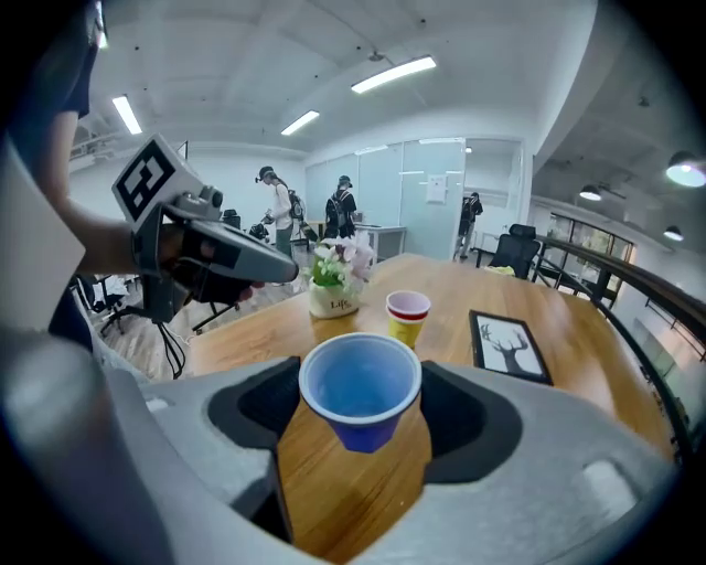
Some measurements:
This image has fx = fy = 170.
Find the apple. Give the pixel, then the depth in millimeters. I can't find the apple in this picture.
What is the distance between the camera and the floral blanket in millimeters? I don't see any floral blanket in this image.
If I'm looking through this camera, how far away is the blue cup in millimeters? 108 mm
